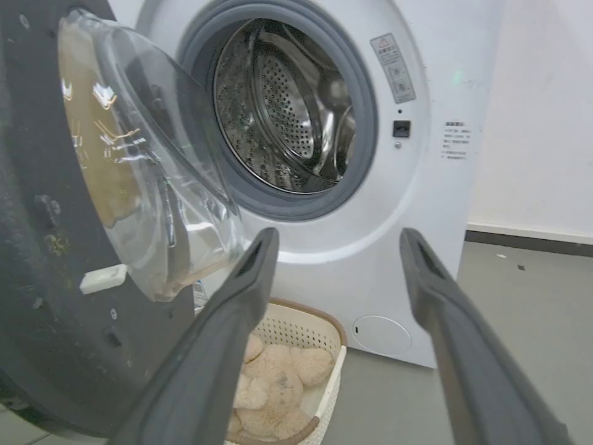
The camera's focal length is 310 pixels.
The spot at pixel (468, 182) has a depth from the camera of 36.2cm.
The spot at pixel (411, 218) has a depth from the camera of 42.3cm.
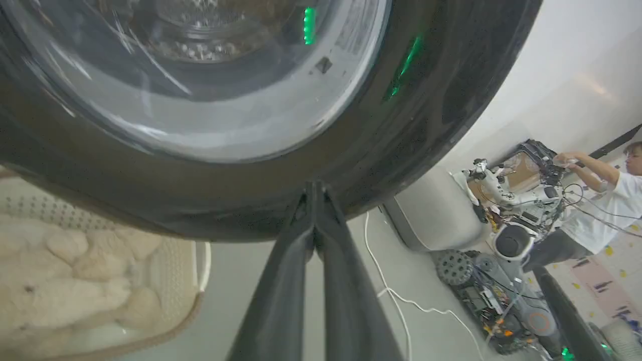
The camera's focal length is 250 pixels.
The spot at pixel (127, 314) has a depth from the camera of 32.0cm.
The spot at pixel (116, 344) has a depth from the camera of 32.5cm.
